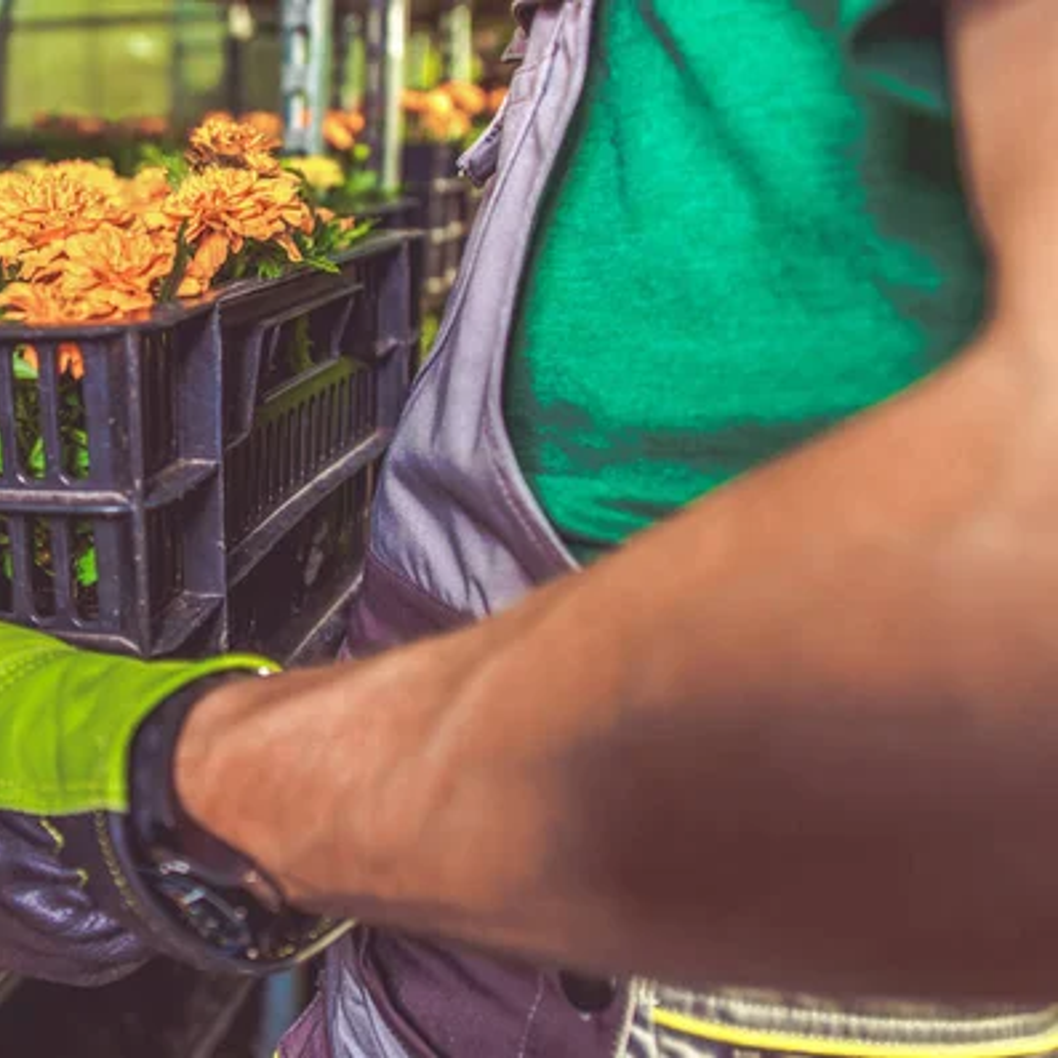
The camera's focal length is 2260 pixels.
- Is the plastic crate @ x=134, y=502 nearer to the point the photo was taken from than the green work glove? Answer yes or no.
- no
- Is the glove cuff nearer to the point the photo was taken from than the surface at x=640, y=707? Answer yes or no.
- no
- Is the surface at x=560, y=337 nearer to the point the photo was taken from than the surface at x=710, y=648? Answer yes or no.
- no
